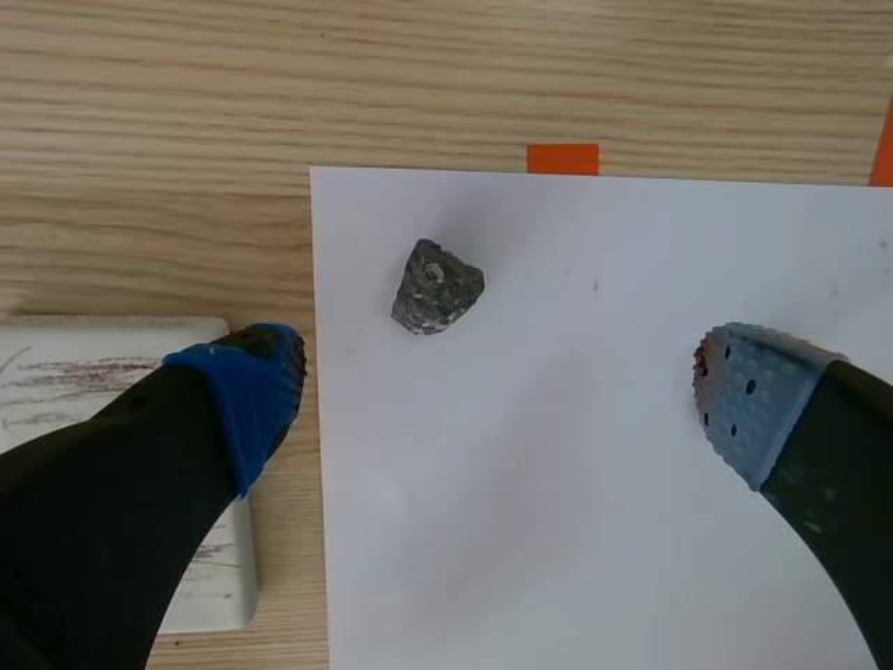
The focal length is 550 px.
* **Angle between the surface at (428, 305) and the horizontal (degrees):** 25
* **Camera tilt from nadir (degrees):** 18
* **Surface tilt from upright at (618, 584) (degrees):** 90
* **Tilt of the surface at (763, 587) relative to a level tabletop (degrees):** 0
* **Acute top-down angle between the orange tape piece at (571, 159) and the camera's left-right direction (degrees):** 1
